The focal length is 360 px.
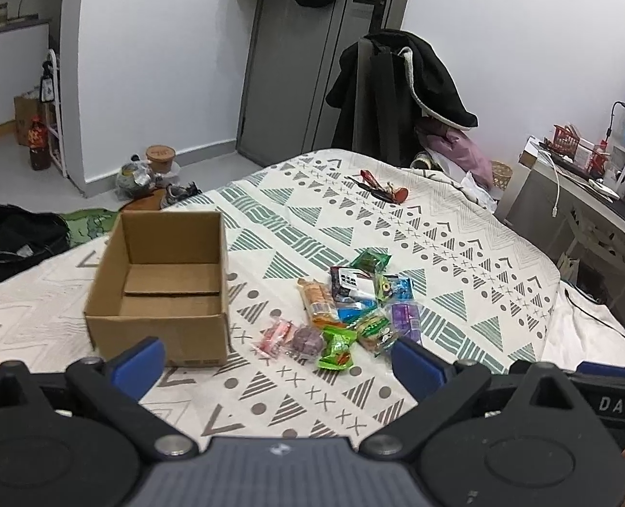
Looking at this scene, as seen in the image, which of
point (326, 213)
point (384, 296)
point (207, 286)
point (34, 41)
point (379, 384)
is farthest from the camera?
point (34, 41)

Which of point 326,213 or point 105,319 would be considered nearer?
point 105,319

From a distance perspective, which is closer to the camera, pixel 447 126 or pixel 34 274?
pixel 34 274

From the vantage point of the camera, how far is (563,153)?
0.854 meters

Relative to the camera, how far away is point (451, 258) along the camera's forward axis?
0.693 meters

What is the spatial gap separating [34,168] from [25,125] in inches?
13.92

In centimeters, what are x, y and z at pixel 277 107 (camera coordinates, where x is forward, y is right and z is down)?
(172.0, -16.9, -74.3)

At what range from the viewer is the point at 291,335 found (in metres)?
0.468

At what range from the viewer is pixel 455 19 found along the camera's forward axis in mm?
1047

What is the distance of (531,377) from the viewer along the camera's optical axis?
0.079 metres

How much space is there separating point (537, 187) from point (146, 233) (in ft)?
4.153

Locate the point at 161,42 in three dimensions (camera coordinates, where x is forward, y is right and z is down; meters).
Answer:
(1.239, -0.622, -0.909)

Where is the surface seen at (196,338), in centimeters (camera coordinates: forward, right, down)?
(35.8, -12.1, 9.0)

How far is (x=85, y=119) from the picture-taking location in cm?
117.0

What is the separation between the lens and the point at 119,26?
1.044 metres

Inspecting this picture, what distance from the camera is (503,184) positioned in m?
1.138

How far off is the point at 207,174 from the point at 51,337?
4.834ft

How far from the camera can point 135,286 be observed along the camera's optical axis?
47.1cm

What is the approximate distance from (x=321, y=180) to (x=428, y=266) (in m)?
0.333

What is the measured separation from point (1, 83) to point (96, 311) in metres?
2.379

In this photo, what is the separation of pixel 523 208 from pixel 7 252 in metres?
1.701

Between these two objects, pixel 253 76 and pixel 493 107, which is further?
pixel 253 76

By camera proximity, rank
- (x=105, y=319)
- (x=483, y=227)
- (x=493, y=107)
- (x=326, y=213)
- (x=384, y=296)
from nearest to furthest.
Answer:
(x=105, y=319)
(x=384, y=296)
(x=326, y=213)
(x=483, y=227)
(x=493, y=107)
